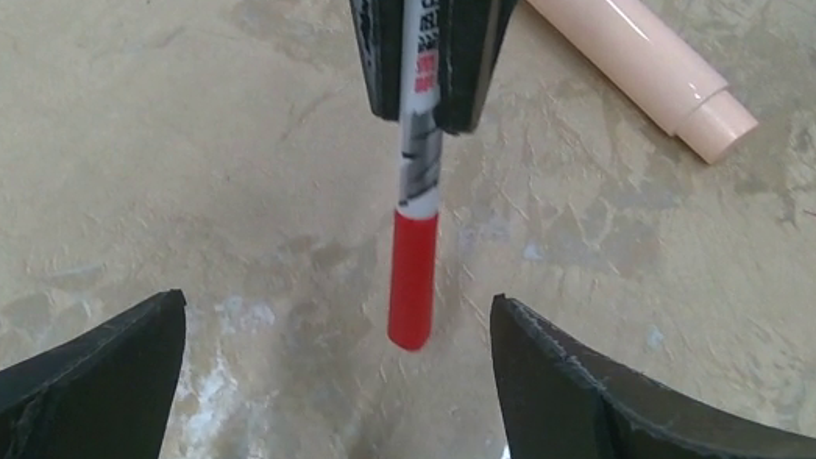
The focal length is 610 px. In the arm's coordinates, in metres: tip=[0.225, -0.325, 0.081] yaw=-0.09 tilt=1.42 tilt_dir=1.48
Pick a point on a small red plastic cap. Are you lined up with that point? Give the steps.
Small red plastic cap: pixel (414, 249)
Going straight down, the gripper lands at: (343, 401)
Offset right in the picture ≈ 0.019 m
Offset up in the picture ≈ 0.015 m
Picture right, in the arm's axes = (cos(yaw), sin(yaw)) = (cos(-0.09), sin(-0.09)) = (0.996, -0.090)
Picture up, in the arm's axes = (-sin(yaw), cos(yaw)) = (0.090, 0.996)
Move = offset right × picture right + offset up × picture up = 0.019 × (0.996, -0.090) + 0.015 × (0.090, 0.996) = (0.020, 0.013) m
Target = tip + move = (0.225, -0.325) + (0.020, 0.013) = (0.245, -0.312) m
Length of the move = √(0.020² + 0.013²) = 0.024 m
Lined up (within 0.02 m)? 0.024 ≥ 0.02, so no
